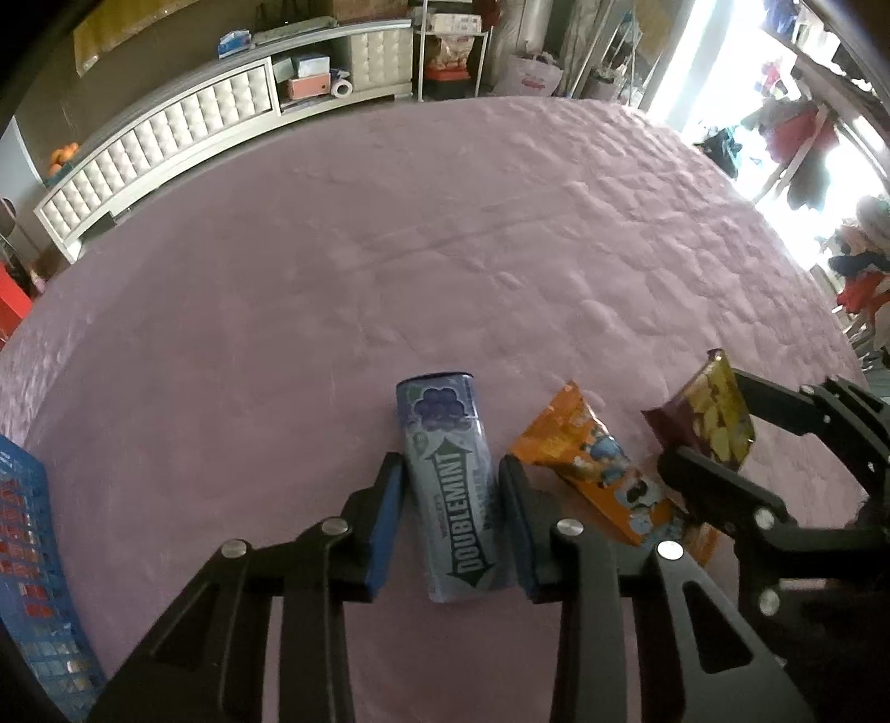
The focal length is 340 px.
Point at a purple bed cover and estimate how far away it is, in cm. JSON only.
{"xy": [390, 234], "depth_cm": 17.2}
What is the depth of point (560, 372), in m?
0.146
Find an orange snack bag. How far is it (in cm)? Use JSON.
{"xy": [590, 468], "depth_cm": 10.6}
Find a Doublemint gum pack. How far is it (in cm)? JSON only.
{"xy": [449, 490], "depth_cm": 10.4}
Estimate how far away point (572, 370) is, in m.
0.147
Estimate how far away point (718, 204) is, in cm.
24.6
